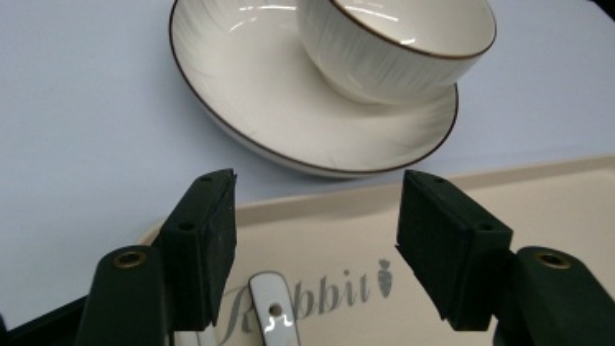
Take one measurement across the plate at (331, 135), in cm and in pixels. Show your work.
Actual size ≈ 15.9 cm
Edge pixels: (171, 22), (426, 155)
Size in pixels = √((426 − 171)² + (155 − 22)²) = 288 px
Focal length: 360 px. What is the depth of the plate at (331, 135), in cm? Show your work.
Depth = focal length × actual size / size in pixels = 360 × 15.9 / 288 = 19.9 cm
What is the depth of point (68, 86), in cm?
19.6
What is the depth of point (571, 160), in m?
0.258
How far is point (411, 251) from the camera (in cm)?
10.0
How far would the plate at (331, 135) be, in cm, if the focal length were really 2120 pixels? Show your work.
Depth = focal length × actual size / size in pixels = 2120 × 15.9 / 288 = 117.0 cm
